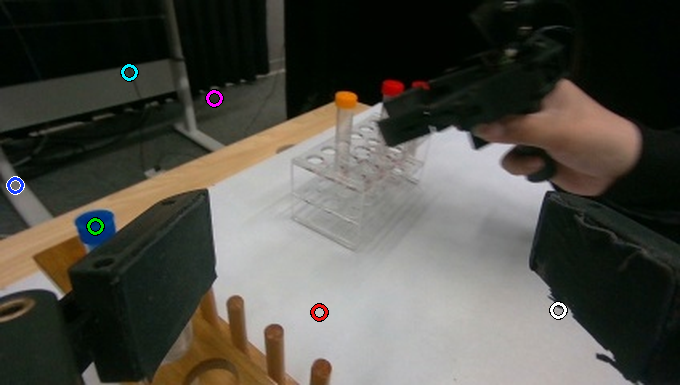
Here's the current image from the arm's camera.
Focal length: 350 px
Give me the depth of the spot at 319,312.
Roughly 27.8 centimetres.
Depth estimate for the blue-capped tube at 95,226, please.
Close to 16.7 centimetres.
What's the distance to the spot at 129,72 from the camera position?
151.5 centimetres, roughly.
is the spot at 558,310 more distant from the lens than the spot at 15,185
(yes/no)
No
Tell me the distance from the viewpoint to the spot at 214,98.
It's roughly 231.0 centimetres from the lens.
